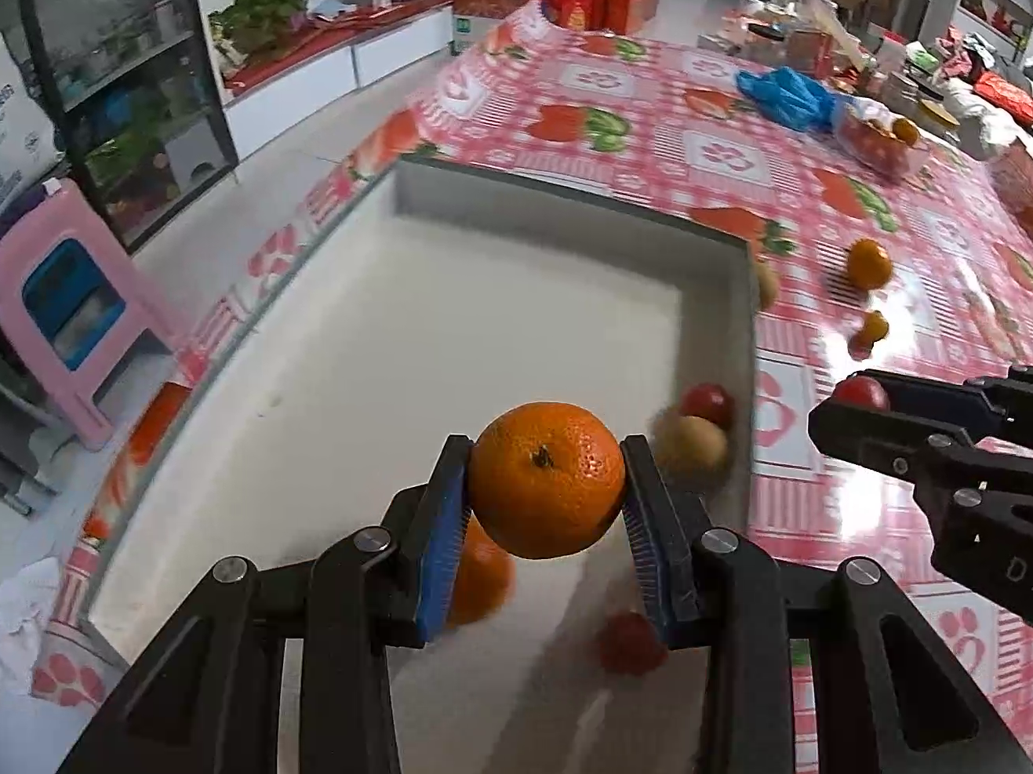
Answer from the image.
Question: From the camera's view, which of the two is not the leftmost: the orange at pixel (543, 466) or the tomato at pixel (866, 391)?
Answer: The tomato.

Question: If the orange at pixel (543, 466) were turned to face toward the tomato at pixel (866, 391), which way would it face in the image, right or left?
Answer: Right.

